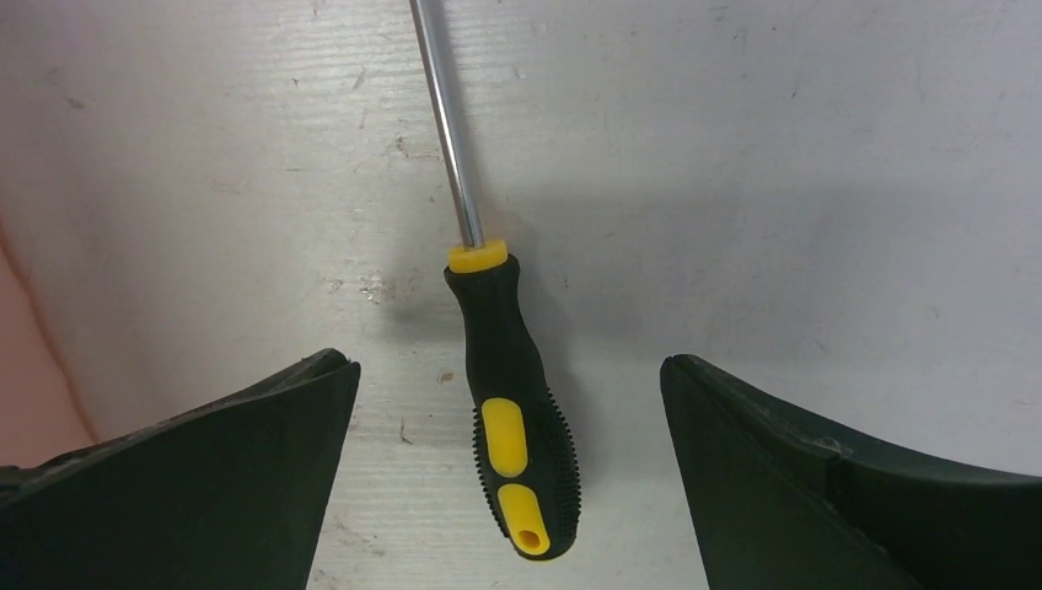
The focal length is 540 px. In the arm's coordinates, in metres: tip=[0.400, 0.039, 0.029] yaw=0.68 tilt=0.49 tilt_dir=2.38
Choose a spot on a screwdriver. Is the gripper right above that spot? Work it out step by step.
Screwdriver: at (522, 435)
Where the gripper would land: (506, 359)
Offset right in the image ≈ 0.005 m
Offset up in the image ≈ -0.021 m
Image right, in the arm's axes = (cos(yaw), sin(yaw)) = (cos(0.68), sin(0.68)) = (0.778, 0.629)
Image up, in the arm's axes = (-sin(yaw), cos(yaw)) = (-0.629, 0.778)
Move = offset right × image right + offset up × image up = 0.005 × (0.778, 0.629) + (-0.021) × (-0.629, 0.778) = (0.017, -0.013) m
Goal = tip + move = (0.400, 0.039) + (0.017, -0.013) = (0.417, 0.026) m
Distance to move = √(0.017² + (-0.013)²) = 0.021 m
Lined up (within 0.02 m)? 0.021 ≥ 0.02, so no
